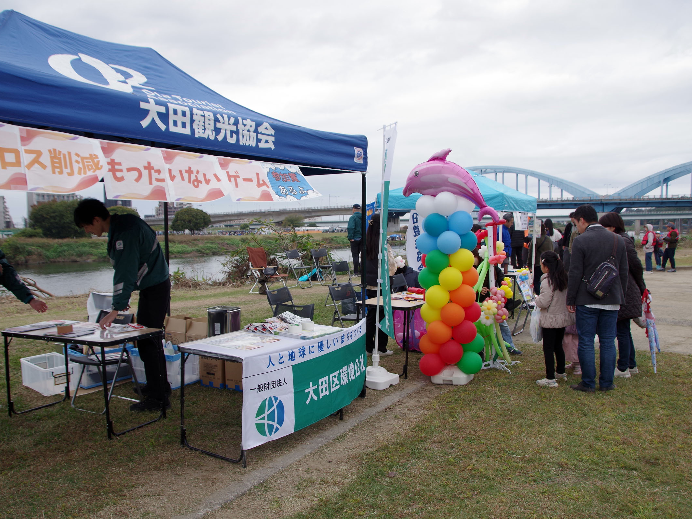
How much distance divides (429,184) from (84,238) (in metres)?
18.6

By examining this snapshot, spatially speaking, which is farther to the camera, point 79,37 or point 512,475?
point 79,37

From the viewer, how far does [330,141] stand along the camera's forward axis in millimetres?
3766

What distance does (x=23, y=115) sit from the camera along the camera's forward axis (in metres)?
2.09

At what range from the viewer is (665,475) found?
2562 mm

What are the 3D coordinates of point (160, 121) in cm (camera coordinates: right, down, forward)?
(-115, -85, 269)

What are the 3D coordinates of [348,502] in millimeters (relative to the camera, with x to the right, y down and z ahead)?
(13, 1276, 2290)

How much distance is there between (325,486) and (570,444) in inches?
66.6

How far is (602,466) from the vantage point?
105 inches

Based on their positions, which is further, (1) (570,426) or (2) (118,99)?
(1) (570,426)

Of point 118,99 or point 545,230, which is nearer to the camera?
point 118,99

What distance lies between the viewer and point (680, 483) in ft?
8.12

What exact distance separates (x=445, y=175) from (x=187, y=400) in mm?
2982

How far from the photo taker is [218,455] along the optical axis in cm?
275

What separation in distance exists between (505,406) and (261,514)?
2235mm

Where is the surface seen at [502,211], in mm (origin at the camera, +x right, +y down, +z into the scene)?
(3086, -938, 8681)

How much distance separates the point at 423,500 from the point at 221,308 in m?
2.63

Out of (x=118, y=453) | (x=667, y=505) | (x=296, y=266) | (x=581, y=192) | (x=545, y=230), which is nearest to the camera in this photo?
(x=667, y=505)

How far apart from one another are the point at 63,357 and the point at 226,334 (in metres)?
2.11

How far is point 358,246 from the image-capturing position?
10225mm

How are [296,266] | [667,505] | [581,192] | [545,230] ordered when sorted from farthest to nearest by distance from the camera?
[581,192] > [296,266] > [545,230] > [667,505]

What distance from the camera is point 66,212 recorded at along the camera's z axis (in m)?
14.0

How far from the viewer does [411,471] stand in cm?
261
